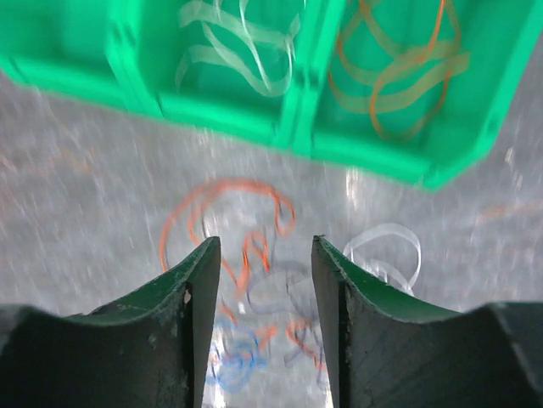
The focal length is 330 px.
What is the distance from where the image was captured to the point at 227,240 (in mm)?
334

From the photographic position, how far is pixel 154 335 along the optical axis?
0.211 ft

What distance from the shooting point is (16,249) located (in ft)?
1.222

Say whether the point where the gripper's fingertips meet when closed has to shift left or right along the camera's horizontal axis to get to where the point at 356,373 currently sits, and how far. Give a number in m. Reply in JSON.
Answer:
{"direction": "right", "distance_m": 0.023}

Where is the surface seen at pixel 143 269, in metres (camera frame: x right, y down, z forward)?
(-0.137, 0.071, 0.358)

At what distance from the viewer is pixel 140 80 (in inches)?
9.05

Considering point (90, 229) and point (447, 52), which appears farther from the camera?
point (90, 229)

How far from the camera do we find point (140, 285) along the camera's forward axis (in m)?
0.366

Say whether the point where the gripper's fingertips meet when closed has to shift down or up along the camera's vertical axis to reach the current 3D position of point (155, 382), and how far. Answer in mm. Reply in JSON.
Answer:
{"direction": "down", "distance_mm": 18}

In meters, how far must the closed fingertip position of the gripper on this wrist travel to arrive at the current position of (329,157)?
0.134

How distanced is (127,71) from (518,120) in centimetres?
30.3

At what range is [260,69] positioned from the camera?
277 millimetres

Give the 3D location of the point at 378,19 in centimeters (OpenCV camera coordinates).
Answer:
(8.4, -14.3, 25.5)

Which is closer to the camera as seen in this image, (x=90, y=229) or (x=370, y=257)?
(x=370, y=257)

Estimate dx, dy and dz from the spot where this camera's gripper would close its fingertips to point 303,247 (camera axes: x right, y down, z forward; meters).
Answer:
(0.035, 0.024, 0.176)

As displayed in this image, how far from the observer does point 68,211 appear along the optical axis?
348 millimetres

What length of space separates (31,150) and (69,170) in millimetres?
43

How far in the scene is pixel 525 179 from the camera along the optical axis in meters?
0.280

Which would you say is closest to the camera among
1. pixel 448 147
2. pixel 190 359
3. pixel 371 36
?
pixel 190 359

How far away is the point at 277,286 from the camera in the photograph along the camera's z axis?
34.3 centimetres

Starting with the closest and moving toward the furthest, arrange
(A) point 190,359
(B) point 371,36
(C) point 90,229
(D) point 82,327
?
(D) point 82,327
(A) point 190,359
(B) point 371,36
(C) point 90,229

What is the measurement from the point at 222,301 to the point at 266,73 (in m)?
0.233

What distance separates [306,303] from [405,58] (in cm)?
24.4

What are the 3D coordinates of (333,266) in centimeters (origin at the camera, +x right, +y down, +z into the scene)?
(2.1, 2.0, 10.7)

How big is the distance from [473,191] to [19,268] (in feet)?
1.591

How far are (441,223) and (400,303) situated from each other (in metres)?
0.256
